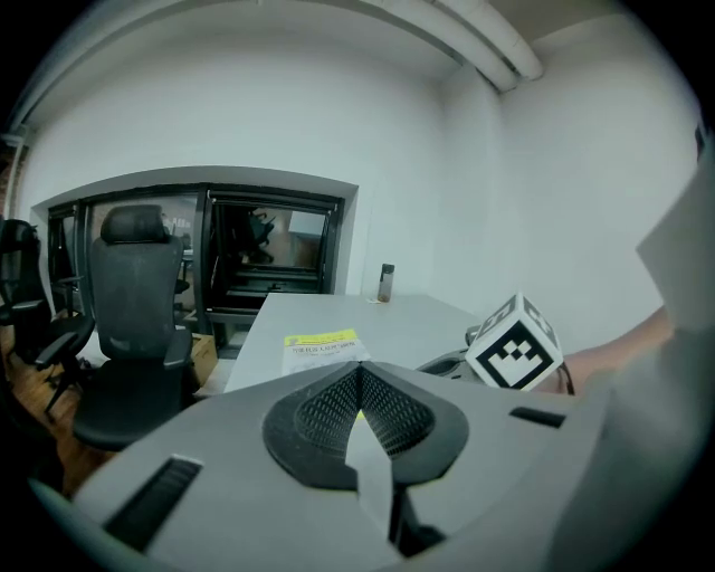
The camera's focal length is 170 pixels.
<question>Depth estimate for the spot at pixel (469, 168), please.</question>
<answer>About 82.0 cm.</answer>
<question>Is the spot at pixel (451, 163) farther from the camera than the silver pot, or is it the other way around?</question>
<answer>I can't spot any silver pot.</answer>
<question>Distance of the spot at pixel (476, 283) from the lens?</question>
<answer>81.6 cm, roughly.</answer>
